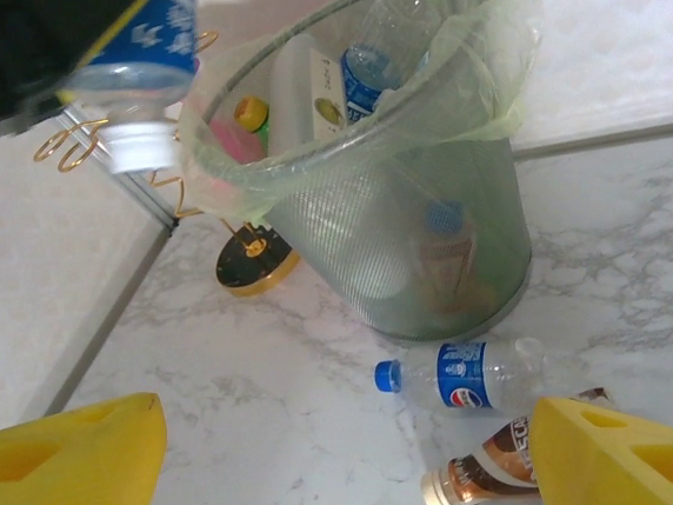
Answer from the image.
**Question:** In the direction the gripper is pointing, how far off is the bin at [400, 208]? No need to be exact.
**Answer:** 0.24 meters

**Question:** Operator question: is the bin on the right of the gripper?
**Answer:** yes

**Question:** What distance along the pointing axis separates the jaws from the yellow cap? No need to be exact.
**Answer:** 0.36 meters

**Question:** Right or left: which way to slide the gripper toward the yellow cap?
**Answer:** left

